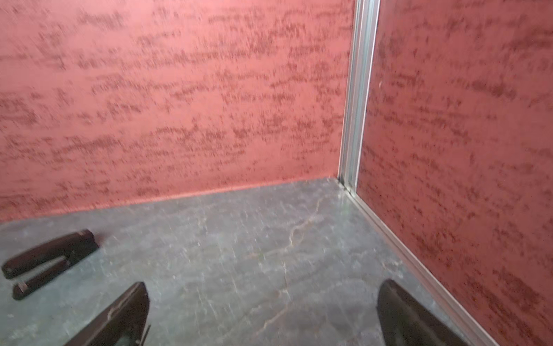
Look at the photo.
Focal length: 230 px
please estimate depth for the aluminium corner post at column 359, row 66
0.471 m

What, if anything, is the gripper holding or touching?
Nothing that can be seen.

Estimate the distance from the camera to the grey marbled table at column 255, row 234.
0.400 m

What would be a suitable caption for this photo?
A black stapler-like object on a grey marbled surface beside reddish-pink walls.

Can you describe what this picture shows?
A black stapler-like object lies at the left of a grey marbled surface enclosed by textured reddish-pink walls that meet at a metallic corner post, with dark gripper fingers at the bottom edge.

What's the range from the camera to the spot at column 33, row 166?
0.421 m

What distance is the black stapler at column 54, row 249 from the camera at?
0.313 m

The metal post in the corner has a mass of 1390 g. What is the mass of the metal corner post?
The metal corner post has a mass of 1390 g.

